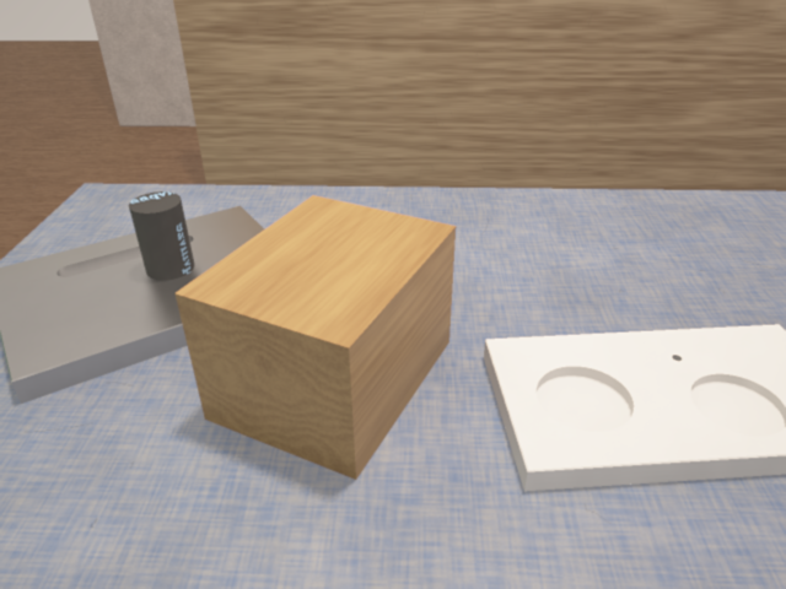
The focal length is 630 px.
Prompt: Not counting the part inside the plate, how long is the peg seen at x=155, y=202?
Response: 4.0 centimetres

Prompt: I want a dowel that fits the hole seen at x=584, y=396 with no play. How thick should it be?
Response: 4.0 centimetres

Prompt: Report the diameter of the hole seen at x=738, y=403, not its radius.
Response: 3.7 centimetres

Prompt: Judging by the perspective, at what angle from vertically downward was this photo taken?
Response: 56 degrees

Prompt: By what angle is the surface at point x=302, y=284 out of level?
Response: 0 degrees

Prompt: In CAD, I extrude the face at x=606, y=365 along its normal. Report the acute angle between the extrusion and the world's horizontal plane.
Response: 89 degrees

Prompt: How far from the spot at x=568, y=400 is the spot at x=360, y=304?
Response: 10.6 centimetres

